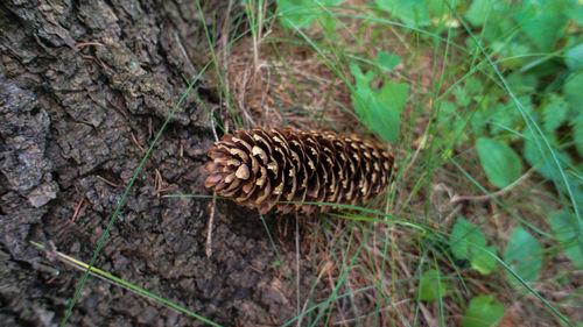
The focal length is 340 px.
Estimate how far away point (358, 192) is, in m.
0.225
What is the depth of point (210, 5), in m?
0.270
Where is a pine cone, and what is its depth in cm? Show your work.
Position in the image: (297, 169)
Edge pixels: (204, 166), (391, 169)
Size in the image = √((391 − 204)² + (169 − 166)²) = 187 px
True size ≈ 11.0 cm
Distance = focal length × true size ÷ size in the image = 340 × 11.0 ÷ 187 = 20.0 cm
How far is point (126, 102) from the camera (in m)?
0.186
